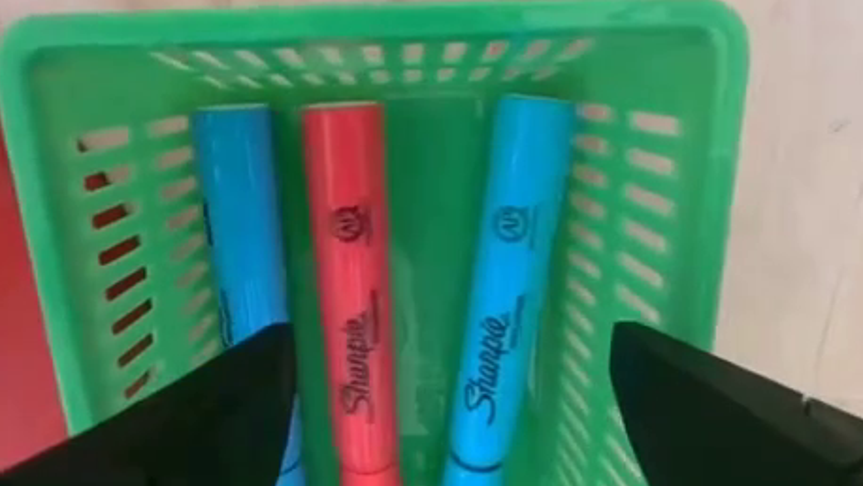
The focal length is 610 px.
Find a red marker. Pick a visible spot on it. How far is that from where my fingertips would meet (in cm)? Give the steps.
Where the fingertips would meet: at (461, 355), depth ≈ 11.0 cm
Red marker: at (343, 127), depth ≈ 12.9 cm
Forward = object depth - fingertip depth = 12.9 - 11.0 = 1.9 cm
Right of the fingertips ≈ -2.3 cm
Down from the fingertips ≈ -4.5 cm
Straight-line distance = sqrt(forward^2 + right^2 + down^2) = sqrt(1.9^2 + (-2.3)^2 + (-4.5)^2) = 5.4 cm
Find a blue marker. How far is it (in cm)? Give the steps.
Pixel: (536, 121)
Edges: (467, 318), (536, 329)
Span in the image = sqrt((536 - 467)^2 + (329 - 318)^2) = 70 px
Actual span ≈ 1.6 cm
Distance = focal length * actual span / span in the image = 610 * 1.6 / 70 = 13.9 cm
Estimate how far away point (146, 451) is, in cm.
6.2
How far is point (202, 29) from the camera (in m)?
0.090
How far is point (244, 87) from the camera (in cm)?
13.7
